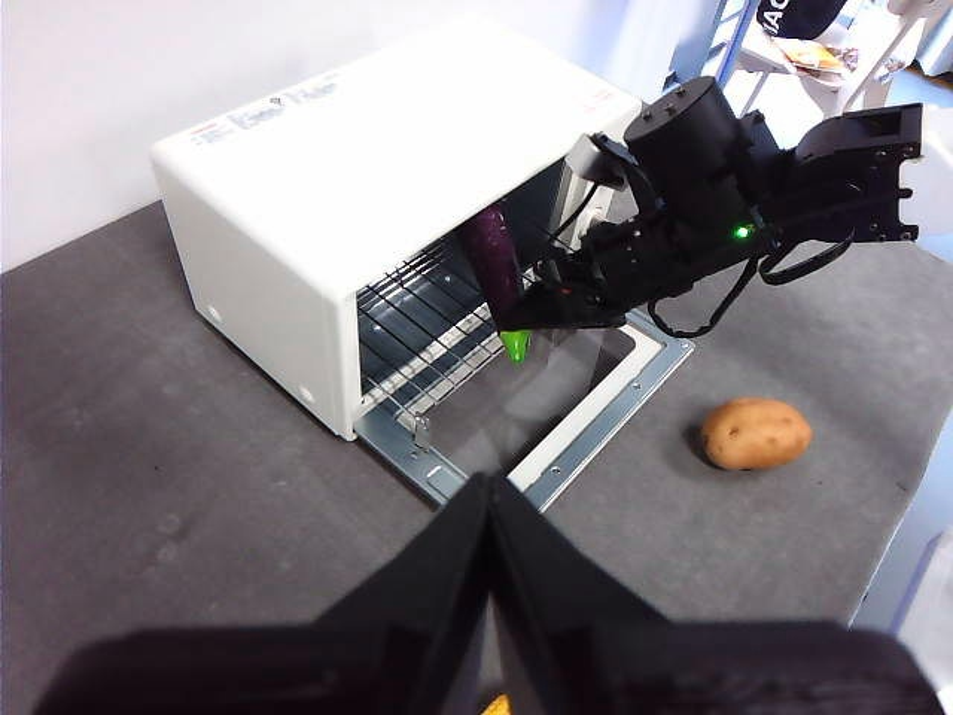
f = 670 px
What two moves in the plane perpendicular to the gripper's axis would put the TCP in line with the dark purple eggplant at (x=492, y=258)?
Right 0.1 inches, down 1.8 inches.
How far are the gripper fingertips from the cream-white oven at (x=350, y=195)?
~15.4 inches.
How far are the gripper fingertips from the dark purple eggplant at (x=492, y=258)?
~17.3 inches.
